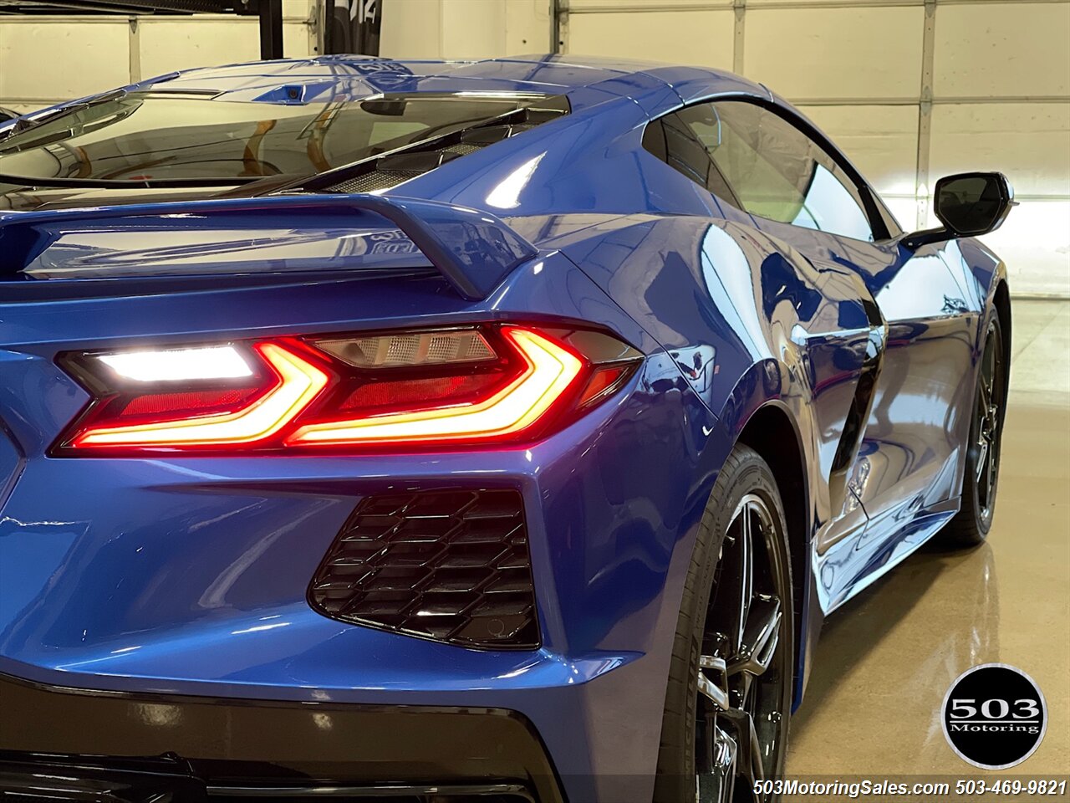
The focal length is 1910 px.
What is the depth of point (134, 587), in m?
2.035
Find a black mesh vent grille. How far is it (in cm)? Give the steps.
Position in the image: (434, 569)
Edge pixels: (324, 562), (530, 575)
Size in the image = √((530 - 324)² + (575 - 562)²) = 206 px
Physical size ≈ 22.4 cm
Depth = focal length × physical size / size in the image = 1910 × 22.4 / 206 = 207.7 cm
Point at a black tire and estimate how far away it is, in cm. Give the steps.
Position in the image: (983, 444)
Edge pixels: (969, 545), (998, 314)
Size in the image = √((998 - 969)² + (545 - 314)²) = 233 px
Physical size ≈ 53.5 cm
Depth = focal length × physical size / size in the image = 1910 × 53.5 / 233 = 438.6 cm
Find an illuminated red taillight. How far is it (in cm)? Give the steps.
Position in the image: (341, 390)
Edge pixels: (89, 407), (637, 364)
Size in the image = √((637 - 89)² + (407 - 364)²) = 550 px
Physical size ≈ 59.8 cm
Depth = focal length × physical size / size in the image = 1910 × 59.8 / 550 = 207.7 cm
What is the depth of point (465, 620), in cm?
208.4
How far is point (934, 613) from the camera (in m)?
3.913
